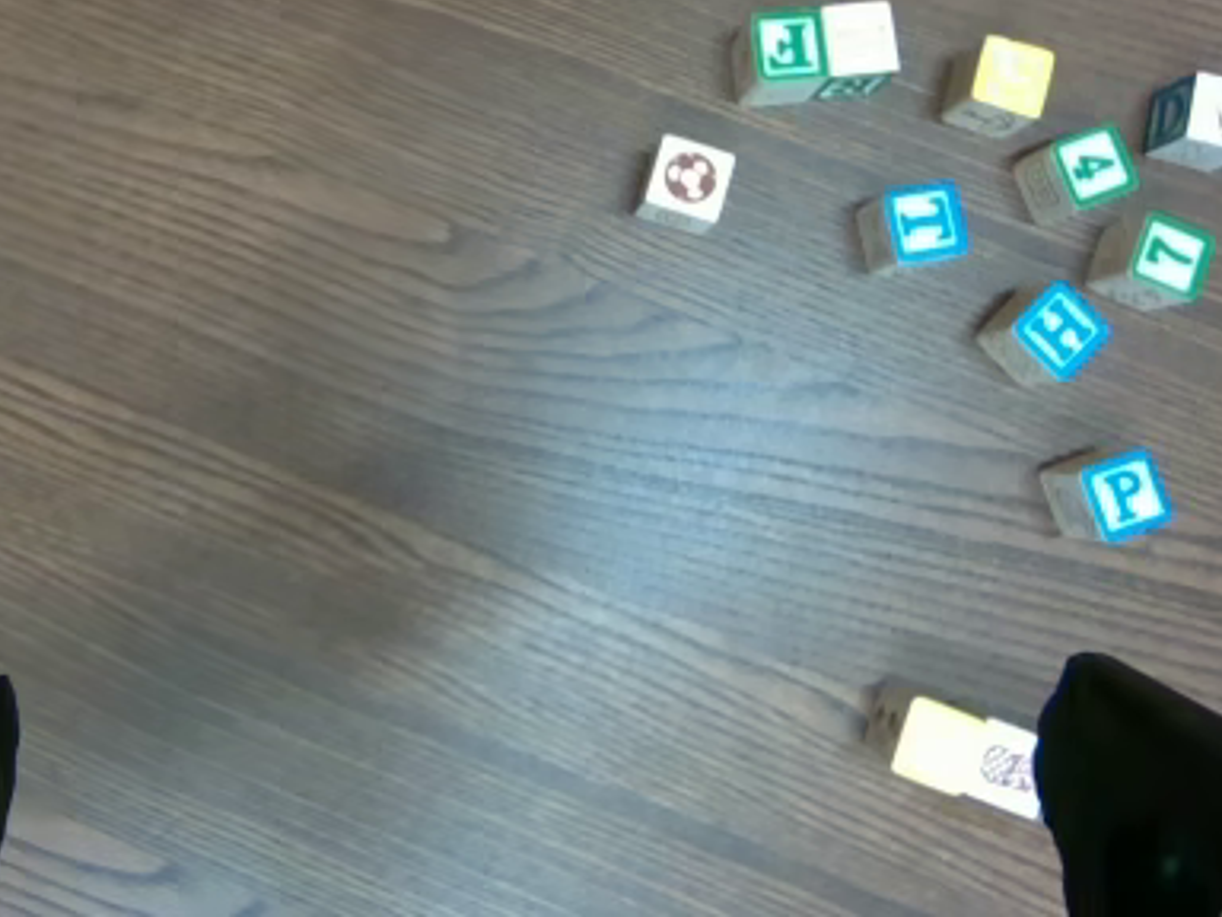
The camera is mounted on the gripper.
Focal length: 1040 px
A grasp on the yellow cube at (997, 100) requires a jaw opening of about 0.037 meters.
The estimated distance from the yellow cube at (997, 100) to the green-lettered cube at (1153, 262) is 0.092 meters.
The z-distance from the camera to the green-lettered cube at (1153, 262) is 0.423 meters.
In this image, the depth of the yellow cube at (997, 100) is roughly 0.429 meters.
